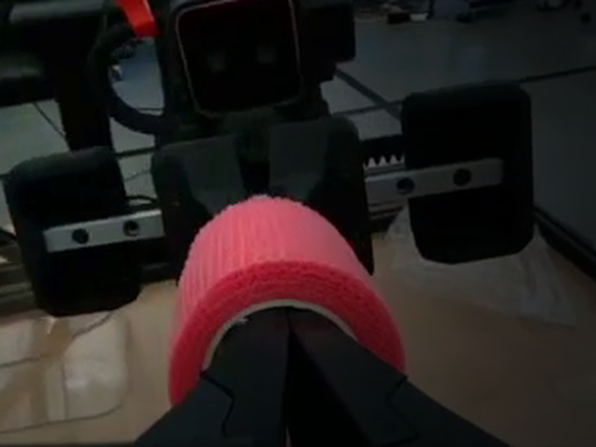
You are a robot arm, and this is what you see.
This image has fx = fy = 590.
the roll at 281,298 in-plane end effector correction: Left: 0.1 cm, up: 0.6 cm
